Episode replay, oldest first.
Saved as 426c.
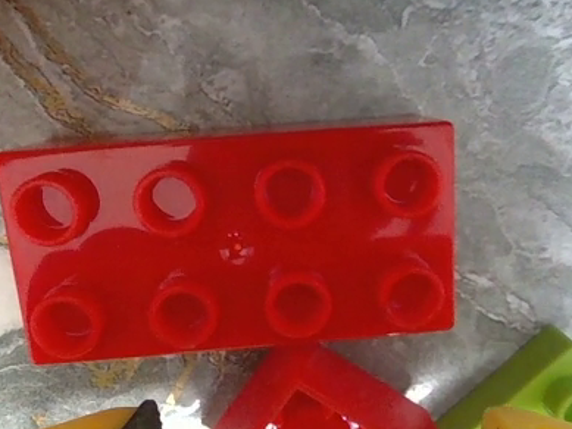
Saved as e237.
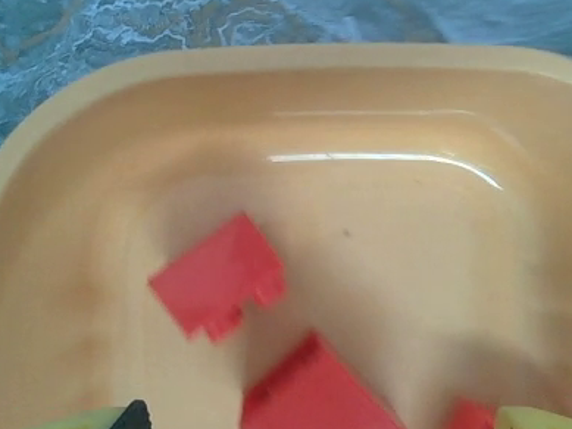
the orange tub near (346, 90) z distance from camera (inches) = 5.6
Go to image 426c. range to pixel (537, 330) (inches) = 4.2
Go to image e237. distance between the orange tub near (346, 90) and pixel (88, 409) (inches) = 4.3
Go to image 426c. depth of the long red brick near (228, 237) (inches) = 3.2
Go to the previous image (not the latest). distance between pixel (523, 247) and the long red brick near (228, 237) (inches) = 2.2
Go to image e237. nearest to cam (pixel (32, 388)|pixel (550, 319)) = pixel (32, 388)
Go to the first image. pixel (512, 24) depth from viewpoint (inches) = 3.7
